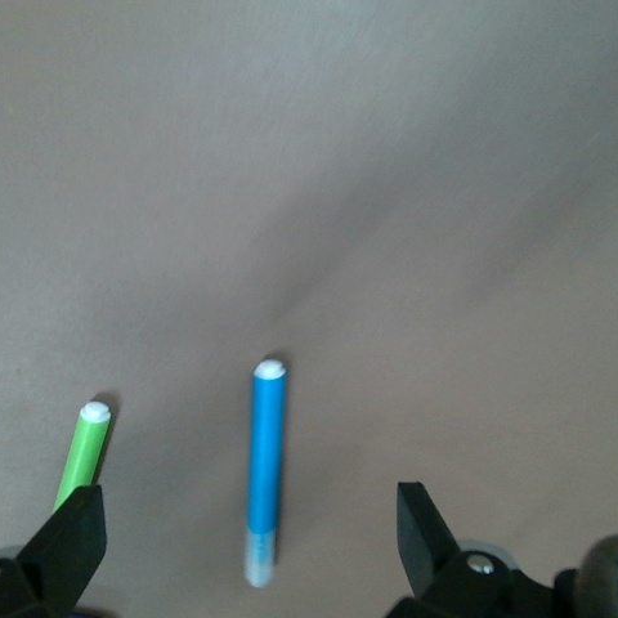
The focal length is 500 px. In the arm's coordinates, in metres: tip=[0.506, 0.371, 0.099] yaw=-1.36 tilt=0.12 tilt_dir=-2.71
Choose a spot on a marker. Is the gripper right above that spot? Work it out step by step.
Marker: pixel (271, 374)
Going straight down, the gripper lands at: (255, 390)
Gap right in the picture ≈ 0.008 m
Gap up in the picture ≈ 0.009 m
Picture right, in the arm's axes = (cos(yaw), sin(yaw)) = (cos(-1.36), sin(-1.36)) = (0.209, -0.978)
Picture up, in the arm's axes = (-sin(yaw), cos(yaw)) = (0.978, 0.209)
Move = gap right × picture right + gap up × picture up = 0.008 × (0.209, -0.978) + 0.009 × (0.978, 0.209) = (0.010, -0.006) m
New position = tip + move = (0.506, 0.371) + (0.010, -0.006) = (0.516, 0.365) m
Distance to move = √(0.010² + (-0.006)²) = 0.012 m
Lined up (within 0.02 m)? 0.012 < 0.02, so yes
